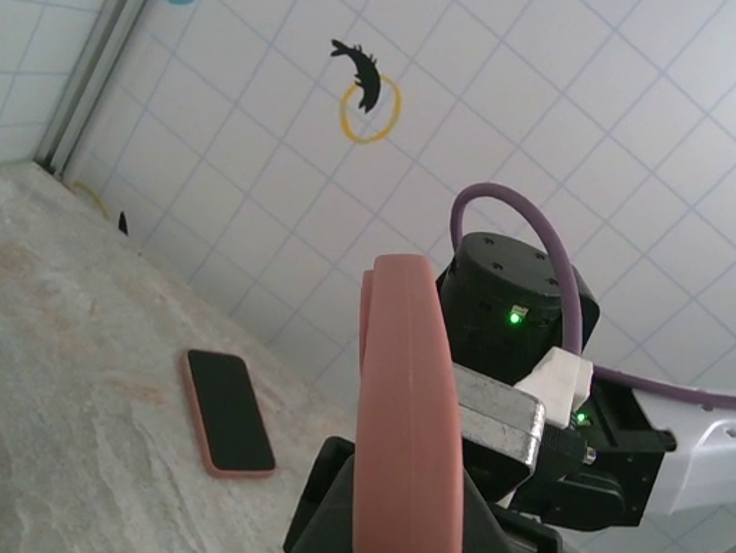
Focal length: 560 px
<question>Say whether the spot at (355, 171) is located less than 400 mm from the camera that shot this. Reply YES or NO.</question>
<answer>NO.</answer>
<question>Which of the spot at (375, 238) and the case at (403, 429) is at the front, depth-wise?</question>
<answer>The case at (403, 429).</answer>
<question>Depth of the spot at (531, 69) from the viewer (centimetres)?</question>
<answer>59.8 cm.</answer>
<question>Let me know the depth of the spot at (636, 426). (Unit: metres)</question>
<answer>0.289 m.</answer>
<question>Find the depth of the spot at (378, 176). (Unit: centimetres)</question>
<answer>67.1 cm.</answer>
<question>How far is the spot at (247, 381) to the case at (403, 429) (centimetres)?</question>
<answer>56.5 cm.</answer>
